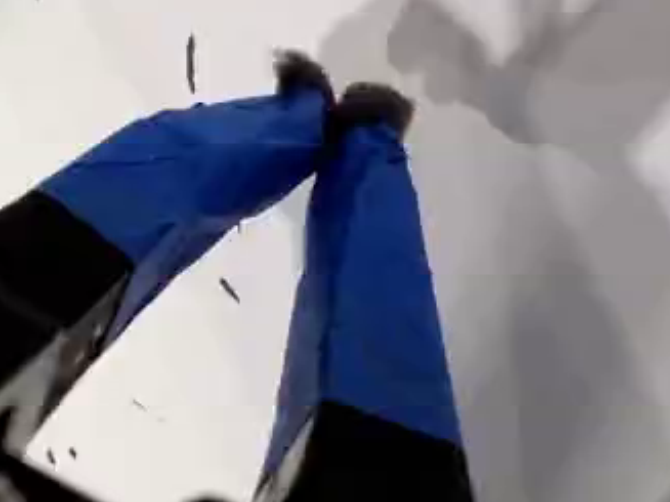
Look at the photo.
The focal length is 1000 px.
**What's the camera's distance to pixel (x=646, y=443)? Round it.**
16 cm.

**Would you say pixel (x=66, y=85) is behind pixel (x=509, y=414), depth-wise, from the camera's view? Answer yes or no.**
Yes.

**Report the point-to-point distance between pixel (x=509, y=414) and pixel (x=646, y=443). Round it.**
2 cm.

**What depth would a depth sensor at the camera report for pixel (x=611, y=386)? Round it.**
16 cm.

